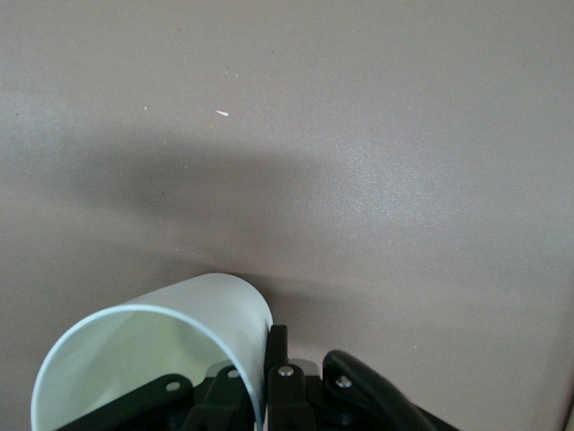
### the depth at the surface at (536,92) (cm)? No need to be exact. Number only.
18

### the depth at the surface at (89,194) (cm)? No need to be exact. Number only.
18

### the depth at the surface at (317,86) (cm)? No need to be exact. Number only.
18

